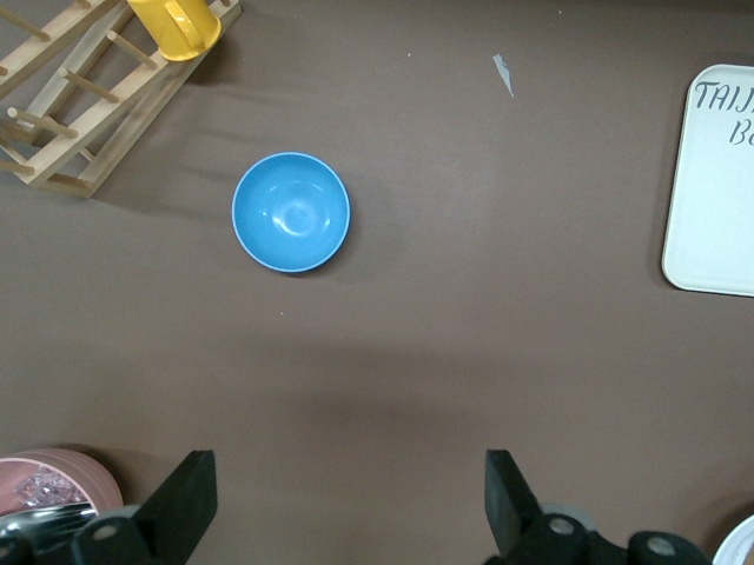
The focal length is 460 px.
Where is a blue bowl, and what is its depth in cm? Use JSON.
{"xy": [291, 208], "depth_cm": 55.5}
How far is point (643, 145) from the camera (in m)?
0.548
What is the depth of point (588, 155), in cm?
55.1
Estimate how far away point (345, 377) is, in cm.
58.4
